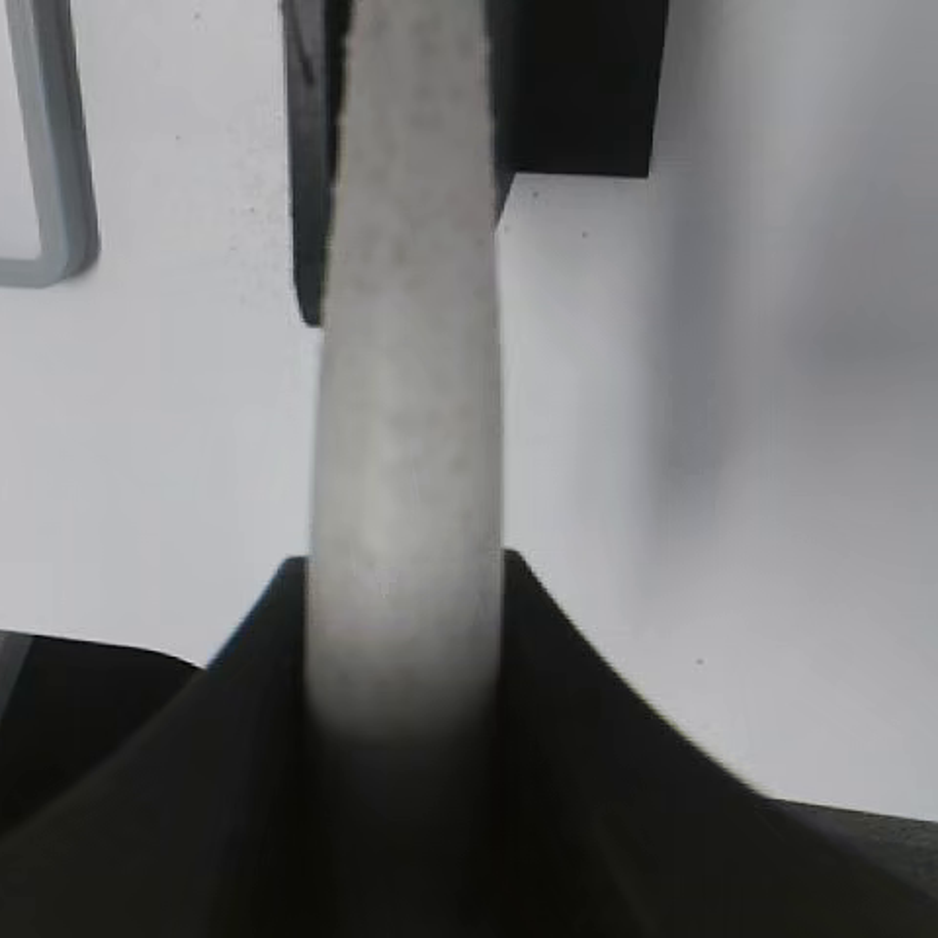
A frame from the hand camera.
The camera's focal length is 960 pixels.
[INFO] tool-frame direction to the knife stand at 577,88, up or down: up
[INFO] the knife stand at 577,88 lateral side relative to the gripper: right
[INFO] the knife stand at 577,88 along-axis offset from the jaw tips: 12.0 centimeters
